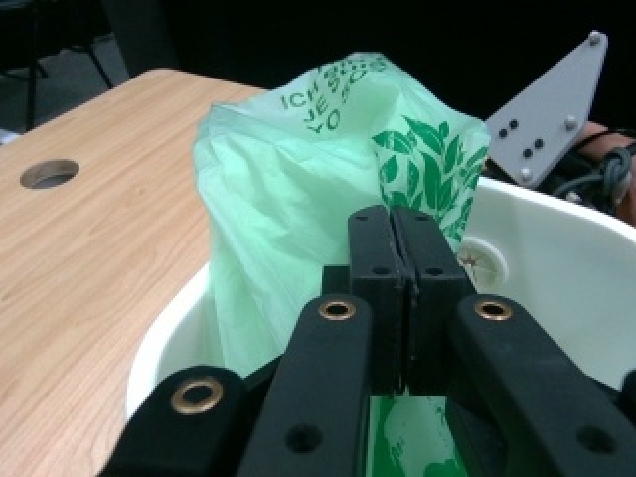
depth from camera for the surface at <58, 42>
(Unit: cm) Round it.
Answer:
221
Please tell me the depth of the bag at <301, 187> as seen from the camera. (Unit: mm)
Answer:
140
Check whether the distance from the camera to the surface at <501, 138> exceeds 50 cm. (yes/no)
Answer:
No
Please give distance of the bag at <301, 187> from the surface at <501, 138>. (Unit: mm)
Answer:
139
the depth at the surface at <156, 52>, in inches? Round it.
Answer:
56
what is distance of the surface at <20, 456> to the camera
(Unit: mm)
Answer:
238
